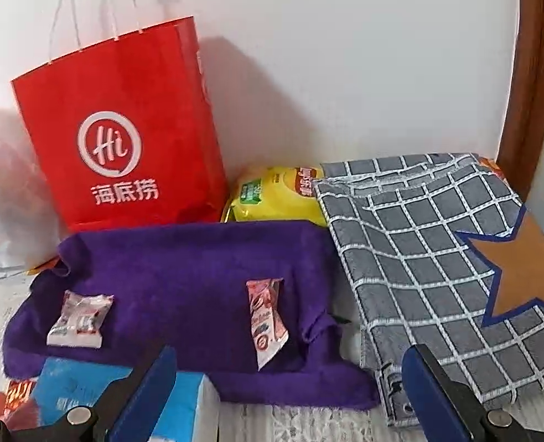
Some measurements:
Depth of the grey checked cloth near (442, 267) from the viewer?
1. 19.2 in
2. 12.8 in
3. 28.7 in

2

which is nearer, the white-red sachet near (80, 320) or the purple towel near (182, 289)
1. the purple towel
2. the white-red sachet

2

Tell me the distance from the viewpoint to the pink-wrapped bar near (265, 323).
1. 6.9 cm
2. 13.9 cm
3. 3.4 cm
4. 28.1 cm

4

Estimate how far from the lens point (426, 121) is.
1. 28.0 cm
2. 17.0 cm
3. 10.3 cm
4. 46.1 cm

4

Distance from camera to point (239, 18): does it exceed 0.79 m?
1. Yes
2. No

2

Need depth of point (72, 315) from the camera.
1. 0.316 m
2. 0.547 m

1

